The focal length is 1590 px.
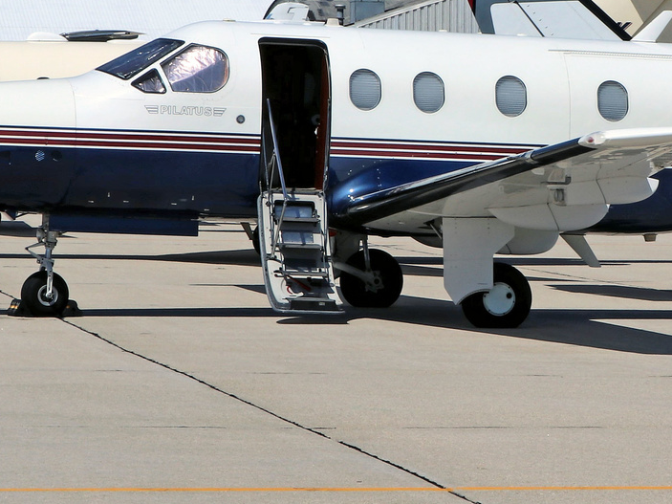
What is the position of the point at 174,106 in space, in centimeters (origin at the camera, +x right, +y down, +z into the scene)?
(-138, -126, 1397)

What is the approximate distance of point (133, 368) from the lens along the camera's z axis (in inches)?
417

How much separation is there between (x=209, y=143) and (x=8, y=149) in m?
1.67

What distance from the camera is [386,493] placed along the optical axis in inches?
267

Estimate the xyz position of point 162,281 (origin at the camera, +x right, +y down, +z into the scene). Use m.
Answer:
(-1.90, 0.32, 18.16)

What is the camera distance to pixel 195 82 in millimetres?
14082

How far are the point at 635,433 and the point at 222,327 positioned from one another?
5646 mm

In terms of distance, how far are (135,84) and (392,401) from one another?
5.61 meters

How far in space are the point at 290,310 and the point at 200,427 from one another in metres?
4.75

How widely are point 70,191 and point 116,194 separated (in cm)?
38

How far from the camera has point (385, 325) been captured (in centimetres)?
1373

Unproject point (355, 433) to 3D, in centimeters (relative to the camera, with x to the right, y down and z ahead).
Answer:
(10, 92, 825)

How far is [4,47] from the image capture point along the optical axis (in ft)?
82.2

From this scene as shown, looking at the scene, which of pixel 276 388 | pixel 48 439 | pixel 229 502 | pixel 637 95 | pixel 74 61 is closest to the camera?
pixel 229 502

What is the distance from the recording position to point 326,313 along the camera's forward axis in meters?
14.2

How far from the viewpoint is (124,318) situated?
13.9 m

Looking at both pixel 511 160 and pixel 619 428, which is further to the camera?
pixel 511 160

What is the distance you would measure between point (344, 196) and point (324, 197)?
20 centimetres

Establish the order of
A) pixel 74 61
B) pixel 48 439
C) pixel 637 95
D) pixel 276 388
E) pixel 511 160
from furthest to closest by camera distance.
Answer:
pixel 74 61 > pixel 637 95 > pixel 511 160 > pixel 276 388 > pixel 48 439

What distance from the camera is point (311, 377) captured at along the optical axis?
10344mm

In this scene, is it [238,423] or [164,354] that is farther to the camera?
[164,354]

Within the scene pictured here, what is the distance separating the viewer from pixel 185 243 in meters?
25.6

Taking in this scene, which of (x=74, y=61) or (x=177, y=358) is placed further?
(x=74, y=61)
